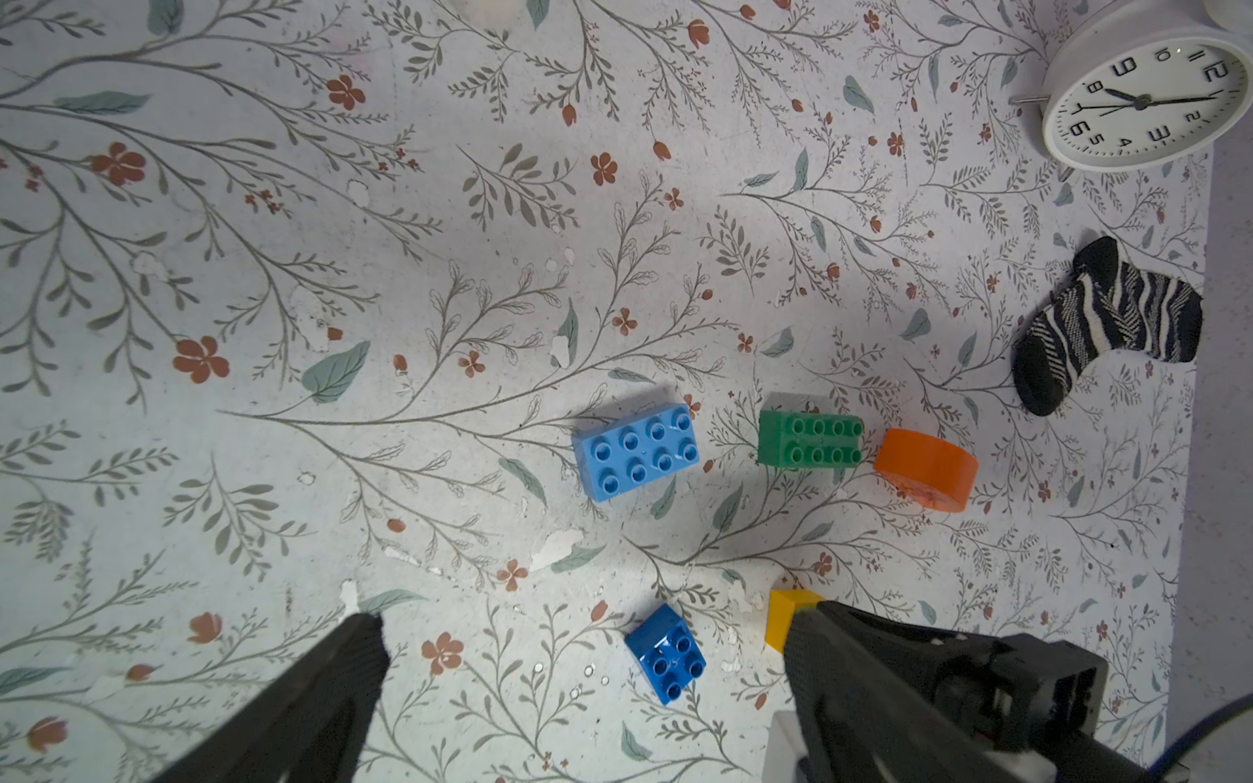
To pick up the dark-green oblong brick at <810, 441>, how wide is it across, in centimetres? ~3 centimetres.
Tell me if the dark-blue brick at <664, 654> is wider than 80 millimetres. No.
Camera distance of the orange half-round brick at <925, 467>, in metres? ~0.29 metres.
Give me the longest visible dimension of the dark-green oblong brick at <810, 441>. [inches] ~3 inches.
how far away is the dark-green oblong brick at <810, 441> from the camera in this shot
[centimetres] ~27 centimetres.
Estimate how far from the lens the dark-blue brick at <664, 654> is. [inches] ~9 inches.
